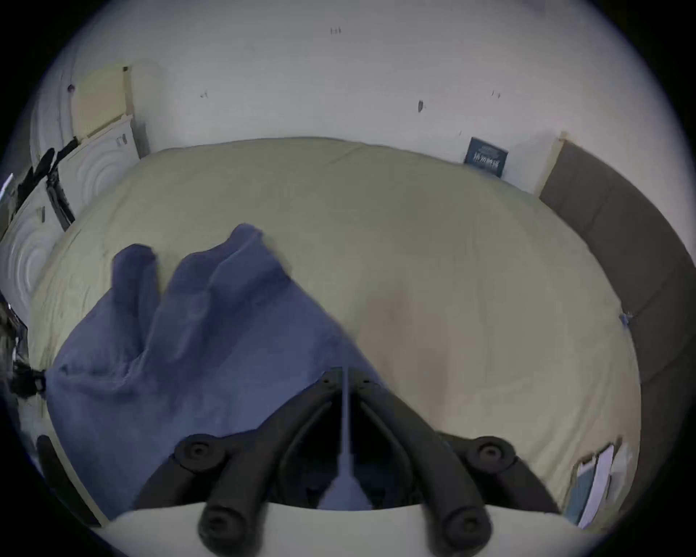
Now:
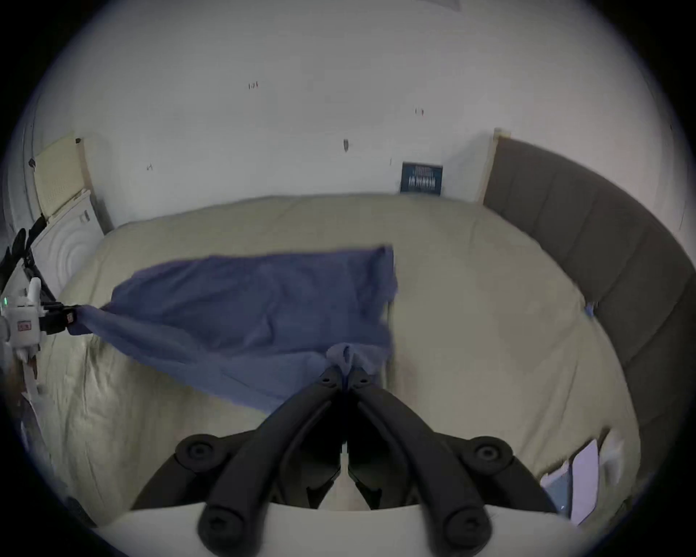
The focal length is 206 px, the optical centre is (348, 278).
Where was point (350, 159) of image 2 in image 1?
[422, 121]
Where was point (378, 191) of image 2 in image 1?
[442, 158]
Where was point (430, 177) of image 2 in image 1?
[494, 158]
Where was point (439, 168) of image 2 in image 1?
[505, 152]
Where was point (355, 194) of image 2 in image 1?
[422, 155]
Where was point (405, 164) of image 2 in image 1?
[473, 140]
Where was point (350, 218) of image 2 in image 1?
[422, 172]
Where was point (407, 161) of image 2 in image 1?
[475, 137]
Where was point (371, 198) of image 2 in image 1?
[438, 162]
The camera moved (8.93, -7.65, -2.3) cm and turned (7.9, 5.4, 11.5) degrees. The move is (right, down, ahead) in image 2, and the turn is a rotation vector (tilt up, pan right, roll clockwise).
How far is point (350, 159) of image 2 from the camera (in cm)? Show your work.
Match in image 1: (422, 121)
Lens distortion: too large to triangulate
Depth ≈ 69.7 cm
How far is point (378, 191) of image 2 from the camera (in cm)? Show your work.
Match in image 1: (442, 158)
Lens distortion: too large to triangulate
Depth ≈ 77.9 cm
